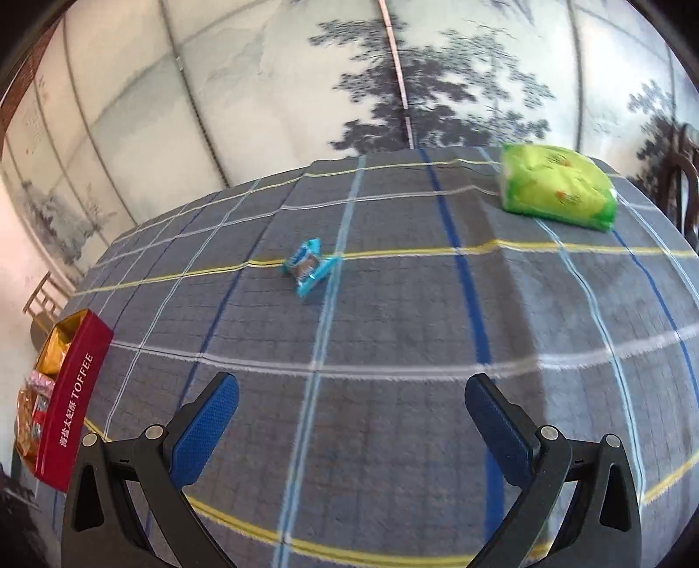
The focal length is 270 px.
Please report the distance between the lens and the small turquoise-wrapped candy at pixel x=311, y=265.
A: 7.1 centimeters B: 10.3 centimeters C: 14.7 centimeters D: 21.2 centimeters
D
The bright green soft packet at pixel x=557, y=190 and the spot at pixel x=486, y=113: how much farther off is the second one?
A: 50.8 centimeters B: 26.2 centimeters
B
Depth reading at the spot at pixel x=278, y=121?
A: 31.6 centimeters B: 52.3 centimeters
B
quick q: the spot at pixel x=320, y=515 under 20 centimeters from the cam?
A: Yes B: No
A
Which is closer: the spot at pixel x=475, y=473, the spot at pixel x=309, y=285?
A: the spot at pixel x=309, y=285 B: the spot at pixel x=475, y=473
B
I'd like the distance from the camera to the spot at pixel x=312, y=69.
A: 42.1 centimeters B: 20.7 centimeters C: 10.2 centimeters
A
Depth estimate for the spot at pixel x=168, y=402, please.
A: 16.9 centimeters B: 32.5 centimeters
A
